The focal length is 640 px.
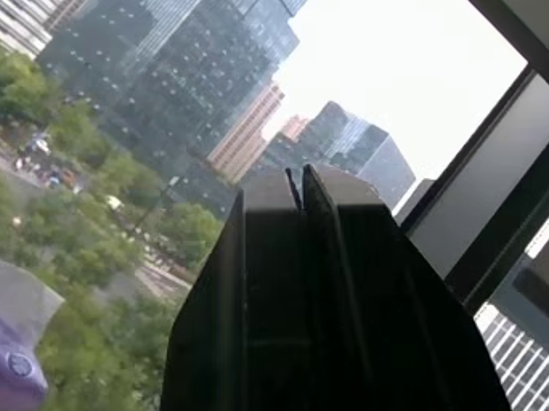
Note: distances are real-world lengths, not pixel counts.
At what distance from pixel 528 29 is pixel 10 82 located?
816 millimetres

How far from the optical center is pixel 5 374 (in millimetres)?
473

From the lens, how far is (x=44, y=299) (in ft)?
1.776

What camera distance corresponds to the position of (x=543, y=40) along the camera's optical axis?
103.8 cm

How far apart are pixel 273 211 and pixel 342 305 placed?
1.9 cm

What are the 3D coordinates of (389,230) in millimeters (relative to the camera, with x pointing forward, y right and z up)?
(74, 13, -3)

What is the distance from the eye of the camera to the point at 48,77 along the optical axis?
87.8 centimetres

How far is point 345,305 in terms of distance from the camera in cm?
6.7

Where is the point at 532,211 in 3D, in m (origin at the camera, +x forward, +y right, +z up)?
(1.030, 0.407, -0.007)

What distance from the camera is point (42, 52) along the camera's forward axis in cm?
86.8

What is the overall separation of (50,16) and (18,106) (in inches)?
5.39

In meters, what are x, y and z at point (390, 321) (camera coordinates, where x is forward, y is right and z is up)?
(0.065, 0.012, -0.012)

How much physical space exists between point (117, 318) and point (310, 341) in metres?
0.937

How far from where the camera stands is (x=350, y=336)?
0.212 ft

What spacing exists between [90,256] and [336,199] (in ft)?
2.952

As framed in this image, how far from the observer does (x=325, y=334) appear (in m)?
0.071

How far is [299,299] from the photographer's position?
6.8 centimetres
